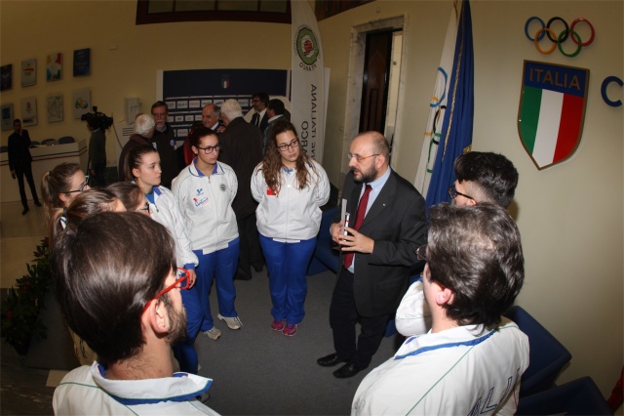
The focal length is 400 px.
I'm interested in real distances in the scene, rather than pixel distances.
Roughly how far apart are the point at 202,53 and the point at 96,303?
7999 millimetres

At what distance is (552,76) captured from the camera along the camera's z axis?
8.86ft

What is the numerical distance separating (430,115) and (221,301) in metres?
2.52

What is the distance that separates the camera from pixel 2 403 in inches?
102

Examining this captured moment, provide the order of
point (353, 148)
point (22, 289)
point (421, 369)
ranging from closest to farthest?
point (421, 369), point (353, 148), point (22, 289)

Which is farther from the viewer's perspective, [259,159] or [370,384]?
[259,159]

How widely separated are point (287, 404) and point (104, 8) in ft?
26.7

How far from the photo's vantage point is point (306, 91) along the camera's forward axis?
17.9ft

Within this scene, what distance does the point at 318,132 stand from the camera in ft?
19.0

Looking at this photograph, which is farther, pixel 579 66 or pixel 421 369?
pixel 579 66

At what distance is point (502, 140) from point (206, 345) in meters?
2.88

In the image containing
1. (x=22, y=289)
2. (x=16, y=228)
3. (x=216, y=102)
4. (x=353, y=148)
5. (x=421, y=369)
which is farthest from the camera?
(x=216, y=102)

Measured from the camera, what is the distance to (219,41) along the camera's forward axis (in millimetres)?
7953

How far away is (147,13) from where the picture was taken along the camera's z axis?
7770 millimetres

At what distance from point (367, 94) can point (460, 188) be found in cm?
436

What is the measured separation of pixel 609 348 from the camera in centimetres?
243

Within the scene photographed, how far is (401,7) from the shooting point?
478cm

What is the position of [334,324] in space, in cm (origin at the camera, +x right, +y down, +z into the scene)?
(16, 81, 277)

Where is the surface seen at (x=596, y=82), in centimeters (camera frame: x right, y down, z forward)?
(172, -76, 242)

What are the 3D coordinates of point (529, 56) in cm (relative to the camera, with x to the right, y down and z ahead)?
(160, -112, 294)

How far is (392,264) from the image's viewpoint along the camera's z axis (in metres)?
2.34

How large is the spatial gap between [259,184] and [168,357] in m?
2.04

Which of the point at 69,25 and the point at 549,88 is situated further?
the point at 69,25
